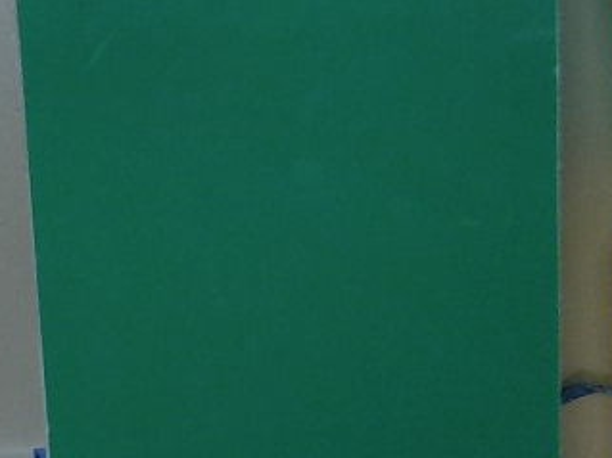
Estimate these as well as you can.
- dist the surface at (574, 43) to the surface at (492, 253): 105 mm
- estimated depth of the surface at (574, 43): 319 mm
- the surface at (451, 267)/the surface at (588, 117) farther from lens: The surface at (588, 117)
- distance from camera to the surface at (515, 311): 259 mm
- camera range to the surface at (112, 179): 243 mm
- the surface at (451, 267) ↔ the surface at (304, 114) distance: 60 mm
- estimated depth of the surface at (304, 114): 244 mm
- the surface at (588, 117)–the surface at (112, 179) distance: 175 mm
